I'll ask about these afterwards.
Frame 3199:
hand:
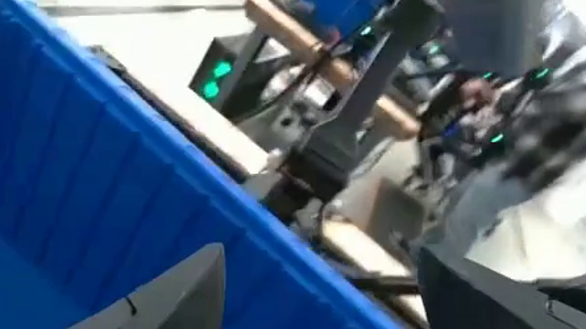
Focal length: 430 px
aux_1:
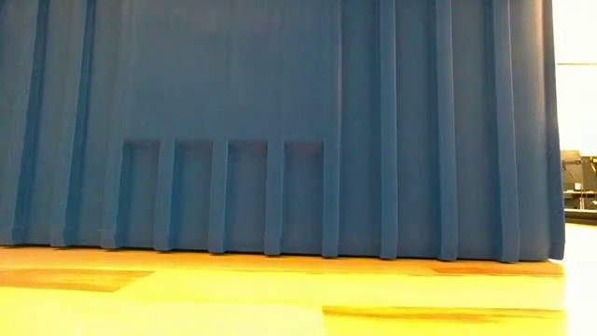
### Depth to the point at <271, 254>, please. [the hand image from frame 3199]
Roughly 26.8 cm

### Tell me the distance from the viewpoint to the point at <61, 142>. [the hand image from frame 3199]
Roughly 30.6 cm

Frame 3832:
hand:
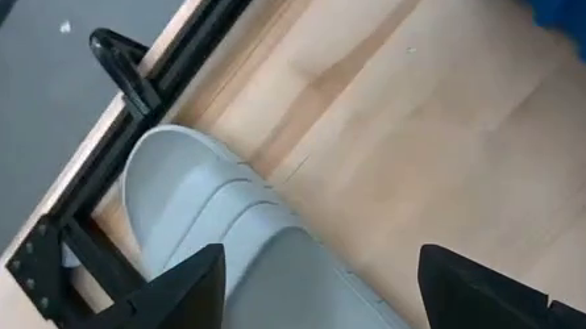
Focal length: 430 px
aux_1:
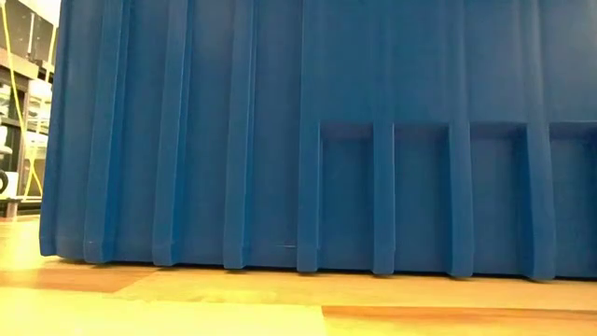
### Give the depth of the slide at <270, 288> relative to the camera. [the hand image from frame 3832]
Roughly 27.4 cm

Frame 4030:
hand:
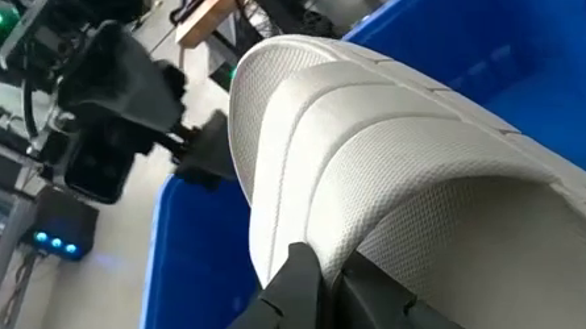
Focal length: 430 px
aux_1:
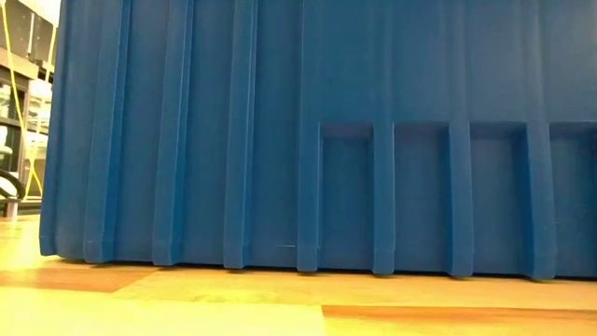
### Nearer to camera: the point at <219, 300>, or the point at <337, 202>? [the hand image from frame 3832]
The point at <219, 300>

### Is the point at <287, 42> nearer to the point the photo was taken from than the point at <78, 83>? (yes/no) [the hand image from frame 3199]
No

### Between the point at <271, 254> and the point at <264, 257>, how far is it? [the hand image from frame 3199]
Roughly 0.6 cm

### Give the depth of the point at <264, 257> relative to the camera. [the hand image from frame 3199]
Roughly 26.9 cm

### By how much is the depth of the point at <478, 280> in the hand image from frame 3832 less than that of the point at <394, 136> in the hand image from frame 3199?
143.3 cm

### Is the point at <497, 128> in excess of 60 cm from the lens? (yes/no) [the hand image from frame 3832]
No

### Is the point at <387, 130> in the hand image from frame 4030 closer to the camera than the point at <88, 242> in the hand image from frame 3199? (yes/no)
Yes

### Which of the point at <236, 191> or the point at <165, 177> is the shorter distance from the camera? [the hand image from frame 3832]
The point at <236, 191>

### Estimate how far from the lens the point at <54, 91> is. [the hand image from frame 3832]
Roughly 152.3 cm

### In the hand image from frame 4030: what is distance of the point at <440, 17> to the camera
Roughly 45.3 cm

